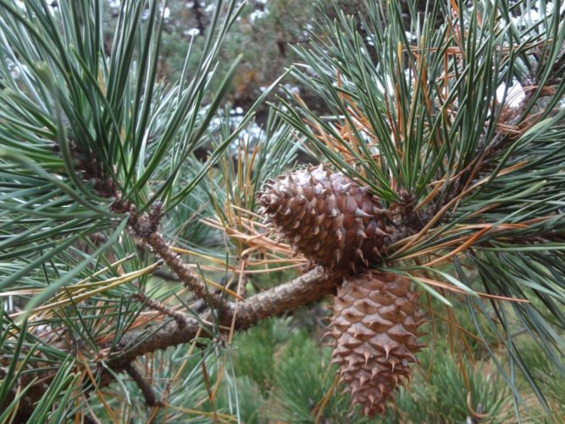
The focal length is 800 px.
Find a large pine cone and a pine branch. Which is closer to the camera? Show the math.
Large pine cone: at (374, 336), depth ≈ 45.1 cm
Pine branch: at (240, 310), depth ≈ 51.9 cm
Compare the depths: 45.1 < 51.9
Closer to the camera: large pine cone
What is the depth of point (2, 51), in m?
0.417
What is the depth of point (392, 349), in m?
0.449
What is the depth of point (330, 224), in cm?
44.5
